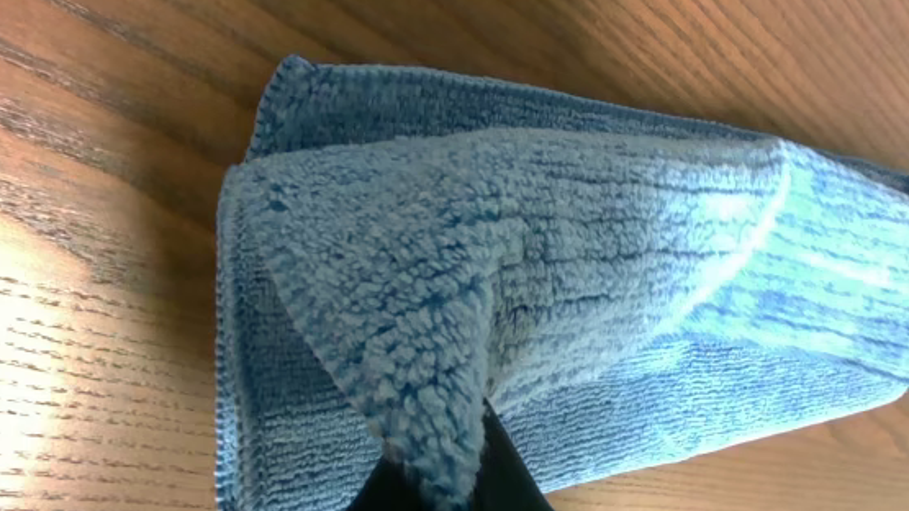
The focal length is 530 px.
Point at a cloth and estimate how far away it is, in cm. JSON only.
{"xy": [675, 280], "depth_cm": 14.1}
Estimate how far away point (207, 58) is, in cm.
10.7
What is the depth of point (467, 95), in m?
0.127
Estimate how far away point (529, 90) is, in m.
0.134
